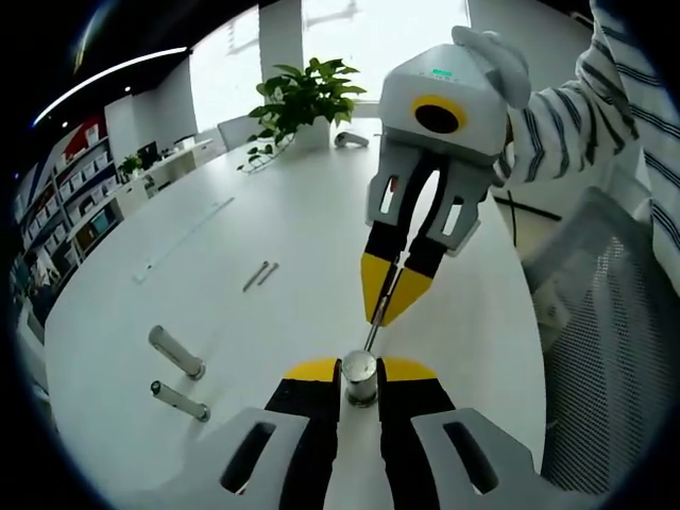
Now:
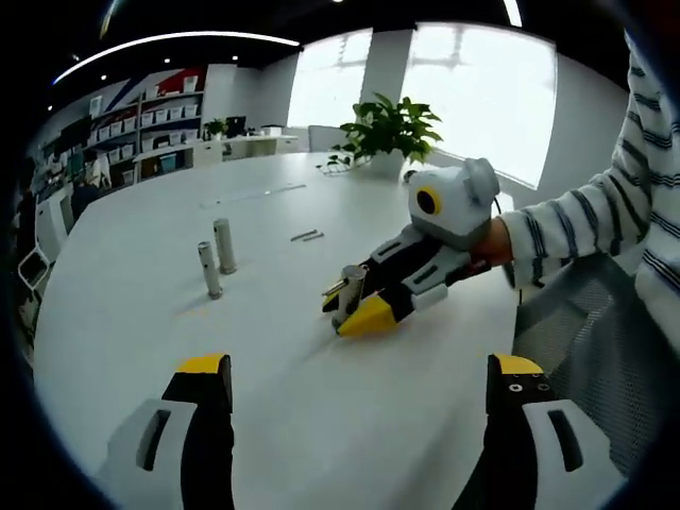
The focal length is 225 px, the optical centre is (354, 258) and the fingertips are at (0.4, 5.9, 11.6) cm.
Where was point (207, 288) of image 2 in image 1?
[190, 415]
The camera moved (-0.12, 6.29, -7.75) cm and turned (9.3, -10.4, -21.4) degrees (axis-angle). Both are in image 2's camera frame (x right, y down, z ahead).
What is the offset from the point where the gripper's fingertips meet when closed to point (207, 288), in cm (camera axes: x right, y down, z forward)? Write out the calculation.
Match in image 1: (190, 415)
Lens distortion: too large to triangulate
Depth by eye ≈ 21.7 cm
Right of the camera ≈ -16.9 cm
Down from the camera ≈ 3.4 cm
Offset = (right, down, depth) - fingertips = (-16.9, 3.4, 21.7) - (0.4, 5.9, 11.6) = (-17.3, -2.5, 10.1) cm
Between the fingers? no
